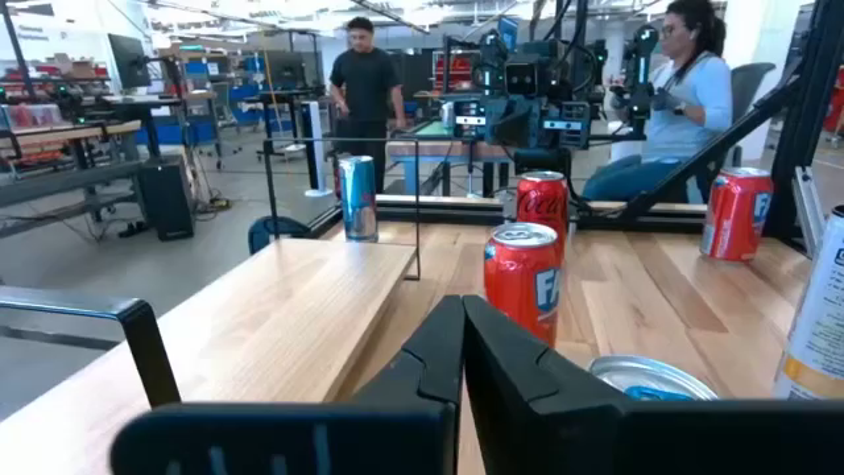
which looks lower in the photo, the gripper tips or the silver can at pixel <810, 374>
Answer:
The silver can at pixel <810, 374>
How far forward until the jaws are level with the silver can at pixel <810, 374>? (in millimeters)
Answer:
Around 146 mm
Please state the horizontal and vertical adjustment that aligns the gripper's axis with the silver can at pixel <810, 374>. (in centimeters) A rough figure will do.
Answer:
25 cm right, then 13 cm down
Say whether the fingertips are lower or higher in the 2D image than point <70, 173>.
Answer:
Lower
